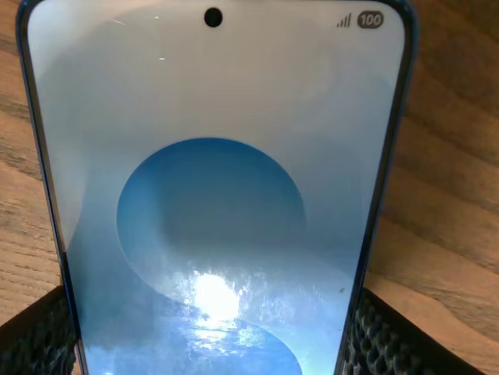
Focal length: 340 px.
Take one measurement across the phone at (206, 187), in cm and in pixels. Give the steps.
True size: about 7.5 cm
Edge pixels: (46, 187), (383, 187)
Size in pixels = 383 - 46 = 337 px
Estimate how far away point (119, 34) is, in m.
0.062
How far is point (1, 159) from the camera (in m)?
0.081
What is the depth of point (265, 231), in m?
0.076
